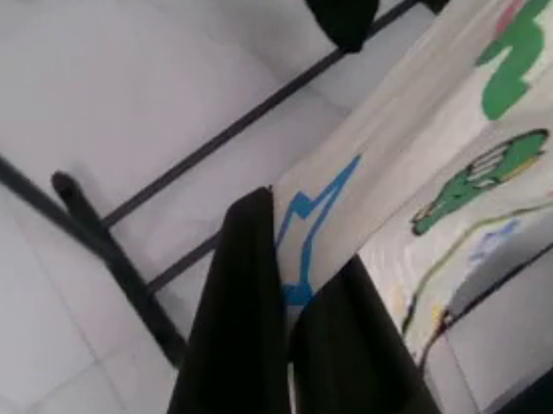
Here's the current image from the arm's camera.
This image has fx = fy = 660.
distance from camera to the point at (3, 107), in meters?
1.207
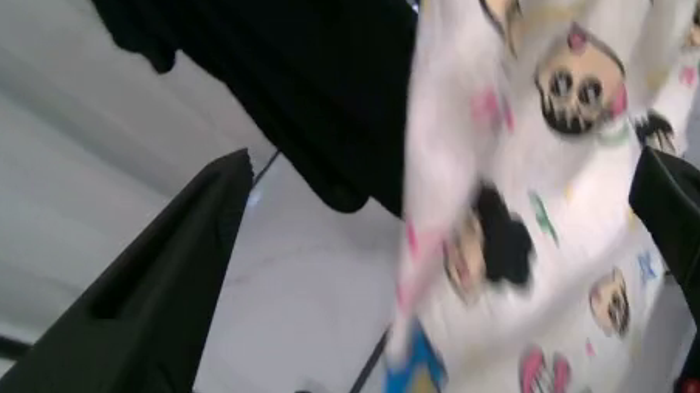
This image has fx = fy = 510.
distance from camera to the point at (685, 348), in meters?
0.692
